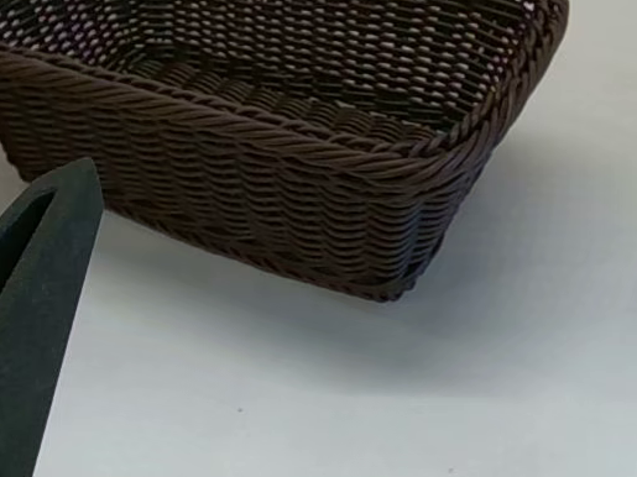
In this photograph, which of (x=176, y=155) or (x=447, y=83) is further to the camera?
(x=447, y=83)

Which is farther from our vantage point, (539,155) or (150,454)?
(539,155)

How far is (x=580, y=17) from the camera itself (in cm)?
62.8

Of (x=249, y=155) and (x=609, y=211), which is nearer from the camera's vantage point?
(x=249, y=155)

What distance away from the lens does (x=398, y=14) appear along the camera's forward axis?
17.90 inches

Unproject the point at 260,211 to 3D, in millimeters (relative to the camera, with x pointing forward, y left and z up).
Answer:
(345, 26, 11)

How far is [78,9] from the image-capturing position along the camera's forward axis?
1.548ft

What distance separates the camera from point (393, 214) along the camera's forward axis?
314 mm

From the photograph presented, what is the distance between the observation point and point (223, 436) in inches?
11.91

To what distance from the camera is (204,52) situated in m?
0.517

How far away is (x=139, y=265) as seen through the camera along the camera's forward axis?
1.238ft

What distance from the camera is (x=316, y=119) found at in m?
0.474

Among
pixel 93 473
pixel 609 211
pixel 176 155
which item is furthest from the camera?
pixel 609 211

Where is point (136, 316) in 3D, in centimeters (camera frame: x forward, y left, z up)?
(35.0, 8.1, -3.5)

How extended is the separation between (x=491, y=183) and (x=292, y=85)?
141 millimetres

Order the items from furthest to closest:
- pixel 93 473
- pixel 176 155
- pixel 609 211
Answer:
pixel 609 211 → pixel 176 155 → pixel 93 473

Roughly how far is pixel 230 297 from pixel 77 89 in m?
0.113

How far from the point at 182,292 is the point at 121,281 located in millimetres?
30

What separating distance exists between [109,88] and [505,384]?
203 millimetres

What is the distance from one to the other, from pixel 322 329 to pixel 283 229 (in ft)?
0.153

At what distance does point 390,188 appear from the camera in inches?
11.80

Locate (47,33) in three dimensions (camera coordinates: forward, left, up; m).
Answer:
(0.452, 0.158, 0.119)

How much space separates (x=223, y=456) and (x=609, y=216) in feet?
0.813
